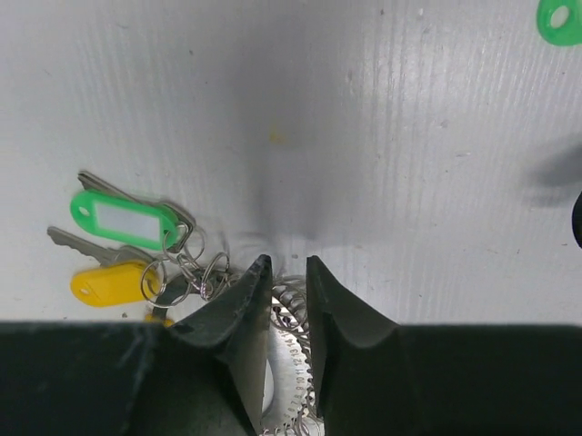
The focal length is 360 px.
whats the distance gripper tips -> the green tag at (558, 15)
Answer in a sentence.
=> The fingertips are 12.5 cm from the green tag at (558, 15).
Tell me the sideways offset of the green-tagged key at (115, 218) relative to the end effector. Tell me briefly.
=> Probably 7.8 cm to the left.
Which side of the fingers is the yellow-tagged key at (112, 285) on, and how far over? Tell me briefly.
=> Estimate: 8.8 cm to the left.
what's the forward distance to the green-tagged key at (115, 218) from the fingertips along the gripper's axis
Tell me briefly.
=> Around 1.9 cm to go.
